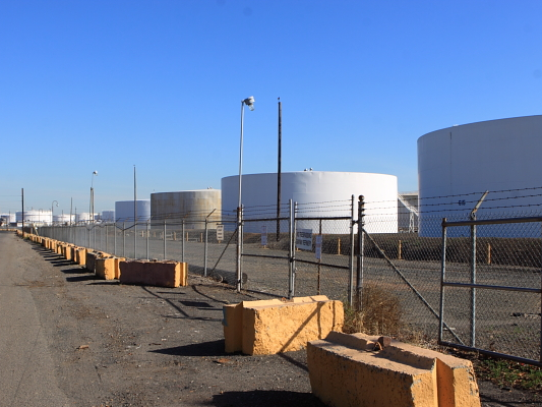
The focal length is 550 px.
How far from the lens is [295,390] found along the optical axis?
5620 mm

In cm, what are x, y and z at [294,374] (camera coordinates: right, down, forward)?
(26, 194, 619)

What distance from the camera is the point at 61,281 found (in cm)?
1689

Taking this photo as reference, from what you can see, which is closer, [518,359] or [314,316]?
[518,359]

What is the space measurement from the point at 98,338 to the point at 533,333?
6661 millimetres

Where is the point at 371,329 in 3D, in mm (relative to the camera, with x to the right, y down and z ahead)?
(1463, 1827, 7961)

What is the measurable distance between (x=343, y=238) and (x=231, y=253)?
8.62 meters

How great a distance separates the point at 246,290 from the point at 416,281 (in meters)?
6.59

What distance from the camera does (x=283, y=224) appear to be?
5298 cm

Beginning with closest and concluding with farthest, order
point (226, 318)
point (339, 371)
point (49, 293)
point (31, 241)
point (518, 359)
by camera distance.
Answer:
point (339, 371), point (518, 359), point (226, 318), point (49, 293), point (31, 241)

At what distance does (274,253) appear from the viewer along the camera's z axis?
31.8 m

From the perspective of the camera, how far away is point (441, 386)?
4275 millimetres

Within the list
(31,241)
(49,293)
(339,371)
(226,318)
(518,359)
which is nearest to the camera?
(339,371)

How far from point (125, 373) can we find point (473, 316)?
4.38 metres

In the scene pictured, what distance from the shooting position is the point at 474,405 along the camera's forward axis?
14.2 feet

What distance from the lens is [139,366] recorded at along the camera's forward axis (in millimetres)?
6546

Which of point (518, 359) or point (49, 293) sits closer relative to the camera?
point (518, 359)

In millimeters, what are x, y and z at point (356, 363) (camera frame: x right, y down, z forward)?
(728, 1365, 4664)

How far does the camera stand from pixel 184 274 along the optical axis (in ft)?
48.2

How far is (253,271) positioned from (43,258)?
13.9 meters

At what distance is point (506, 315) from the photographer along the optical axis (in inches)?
413

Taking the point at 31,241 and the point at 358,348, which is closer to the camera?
the point at 358,348

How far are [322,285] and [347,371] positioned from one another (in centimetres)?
1112
